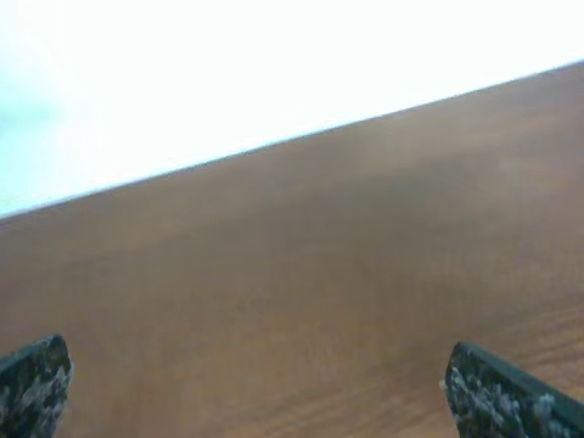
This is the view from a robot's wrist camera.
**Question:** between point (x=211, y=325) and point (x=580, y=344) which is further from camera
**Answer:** Point (x=211, y=325).

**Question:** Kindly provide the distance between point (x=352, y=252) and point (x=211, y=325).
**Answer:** 151 mm.

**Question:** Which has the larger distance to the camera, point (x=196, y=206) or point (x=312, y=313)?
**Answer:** Point (x=196, y=206).

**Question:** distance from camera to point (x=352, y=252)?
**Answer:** 391 mm.

